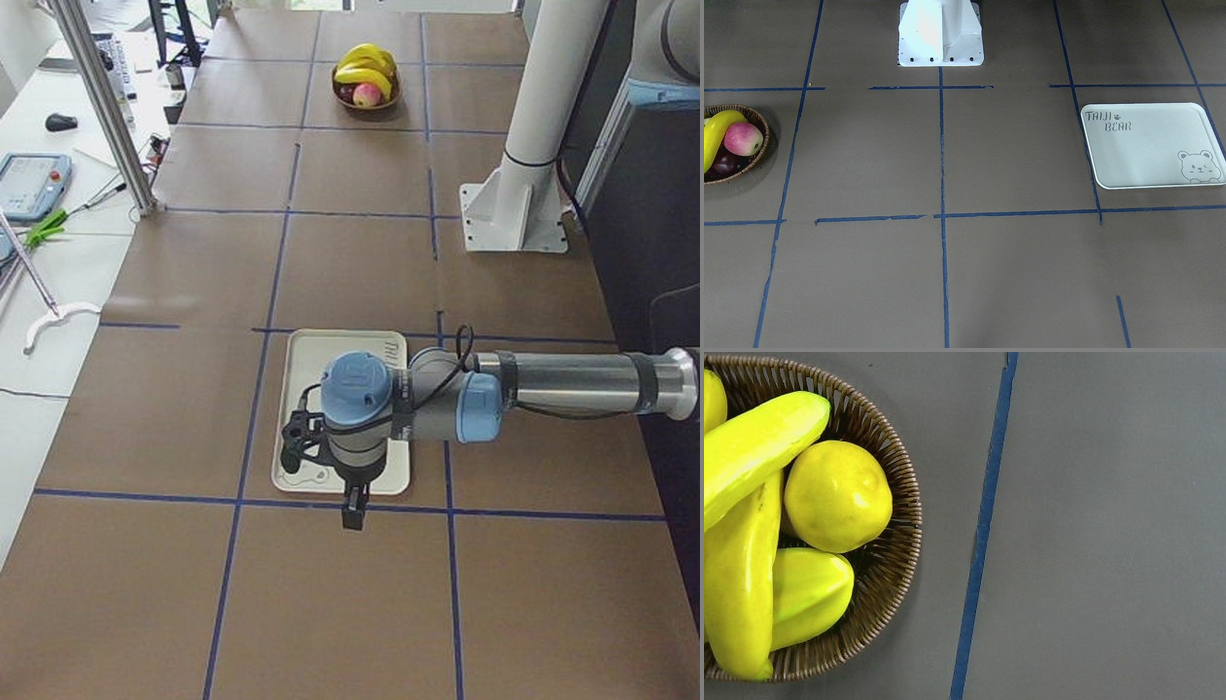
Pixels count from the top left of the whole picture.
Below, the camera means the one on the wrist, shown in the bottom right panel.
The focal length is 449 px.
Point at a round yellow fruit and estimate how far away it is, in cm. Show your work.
Location: (835, 494)
Opposite edges: (815, 444), (856, 548)
Span in pixels = sqrt((856 - 815)^2 + (548 - 444)^2) = 112 px
Actual span: about 7.4 cm
Distance = focal length * actual span / span in pixels = 449 * 7.4 / 112 = 29.7 cm
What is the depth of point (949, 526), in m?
0.36
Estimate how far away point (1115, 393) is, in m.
0.35
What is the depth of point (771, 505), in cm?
27.8
